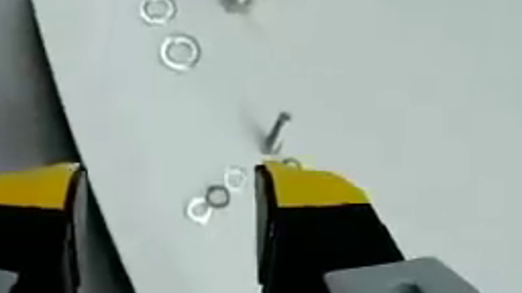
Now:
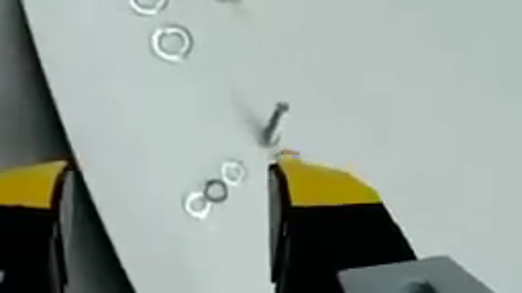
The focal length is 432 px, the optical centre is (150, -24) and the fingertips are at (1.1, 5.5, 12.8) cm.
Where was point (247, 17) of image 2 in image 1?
[255, 28]
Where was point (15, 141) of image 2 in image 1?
[23, 144]
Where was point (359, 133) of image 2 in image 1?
[361, 143]
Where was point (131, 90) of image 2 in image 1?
[139, 98]
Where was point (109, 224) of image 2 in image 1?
[112, 227]
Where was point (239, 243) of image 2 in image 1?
[237, 248]
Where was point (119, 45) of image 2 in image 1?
[128, 54]
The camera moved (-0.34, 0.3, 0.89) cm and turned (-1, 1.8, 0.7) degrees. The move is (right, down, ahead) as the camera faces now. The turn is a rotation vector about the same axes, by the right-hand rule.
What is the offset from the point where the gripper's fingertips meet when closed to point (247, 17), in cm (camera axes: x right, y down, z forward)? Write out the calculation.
Same point in image 1: (255, 28)
Lens distortion: small
Corrected for the turn = (255, 28) rotated by (1, -1.8, -0.7) degrees = (241, 19)
Shift in x = 241 - 247 = -6 px, too small to triangulate
Depth by eye ~ 38.3 cm
Right of the camera ~ 8.8 cm
Down from the camera ~ 3.7 cm
Offset = (right, down, depth) - fingertips = (8.8, 3.7, 38.3) - (1.1, 5.5, 12.8) = (7.7, -1.8, 25.5) cm
Between the fingers? no
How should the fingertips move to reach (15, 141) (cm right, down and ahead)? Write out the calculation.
Same point in image 1: (23, 144)
Lens distortion: too large to triangulate
Depth by eye ~ 30.7 cm
Right of the camera ~ -10.5 cm
Down from the camera ~ 12.9 cm
Offset = (right, down, depth) - fingertips = (-10.5, 12.9, 30.7) - (1.1, 5.5, 12.8) = (-11.6, 7.4, 17.9) cm
Between the fingers? no
